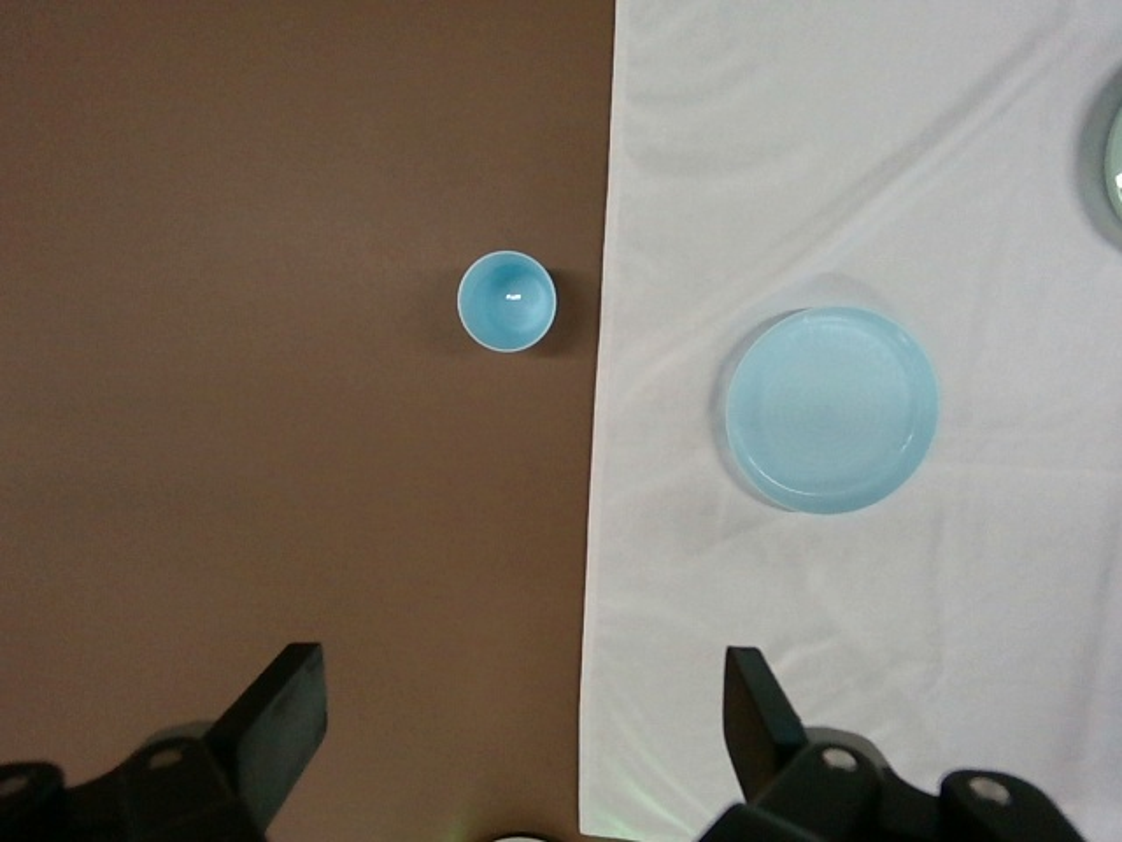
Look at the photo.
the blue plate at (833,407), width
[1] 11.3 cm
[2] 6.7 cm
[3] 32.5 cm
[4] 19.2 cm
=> 4
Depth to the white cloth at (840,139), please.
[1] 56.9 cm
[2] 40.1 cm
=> 1
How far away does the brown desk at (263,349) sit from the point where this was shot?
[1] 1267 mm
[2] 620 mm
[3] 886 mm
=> 2
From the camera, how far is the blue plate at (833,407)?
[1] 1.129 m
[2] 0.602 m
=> 2
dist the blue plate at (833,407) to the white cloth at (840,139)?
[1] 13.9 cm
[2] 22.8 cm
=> 2
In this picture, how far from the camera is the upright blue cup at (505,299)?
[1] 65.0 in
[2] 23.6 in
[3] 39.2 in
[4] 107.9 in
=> 2
